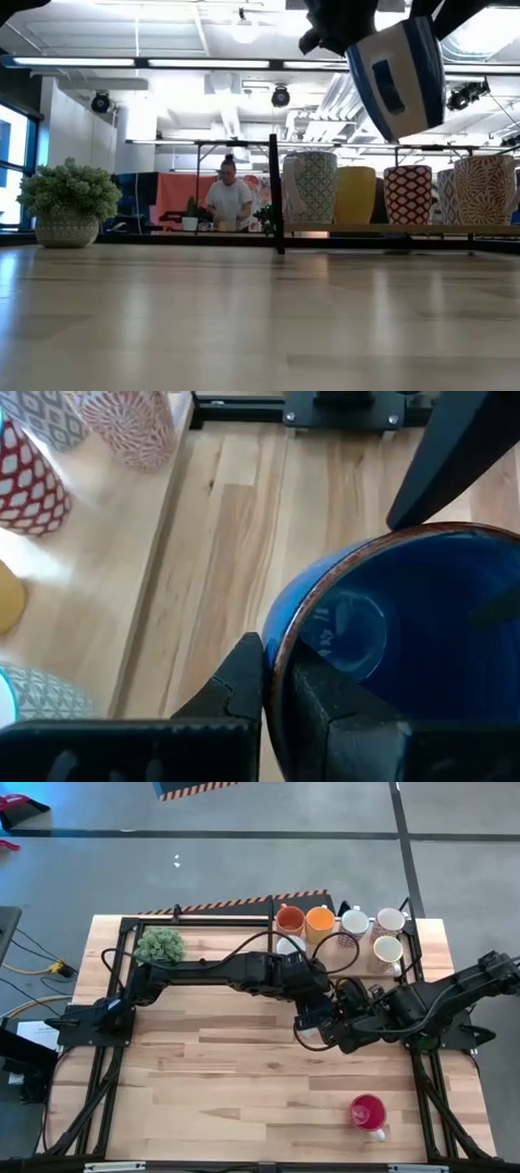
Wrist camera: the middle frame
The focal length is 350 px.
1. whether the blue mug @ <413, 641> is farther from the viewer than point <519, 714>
Yes.
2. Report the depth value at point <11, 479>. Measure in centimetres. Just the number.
26
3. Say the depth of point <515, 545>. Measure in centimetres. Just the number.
9
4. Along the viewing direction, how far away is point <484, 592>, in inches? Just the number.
4
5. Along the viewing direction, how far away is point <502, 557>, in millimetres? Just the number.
94
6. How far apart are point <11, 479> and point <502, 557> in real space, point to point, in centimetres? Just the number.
31
